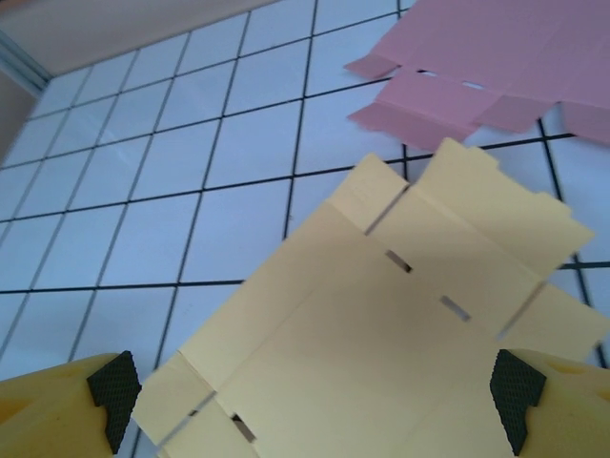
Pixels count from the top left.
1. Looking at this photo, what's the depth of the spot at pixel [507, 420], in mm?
87 millimetres
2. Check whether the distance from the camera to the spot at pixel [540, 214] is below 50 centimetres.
Yes
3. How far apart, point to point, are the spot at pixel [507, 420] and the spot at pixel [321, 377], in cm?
16 centimetres
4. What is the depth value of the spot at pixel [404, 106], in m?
0.33 metres
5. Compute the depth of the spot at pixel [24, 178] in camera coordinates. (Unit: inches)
21 inches
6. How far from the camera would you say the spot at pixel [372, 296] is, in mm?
246 millimetres
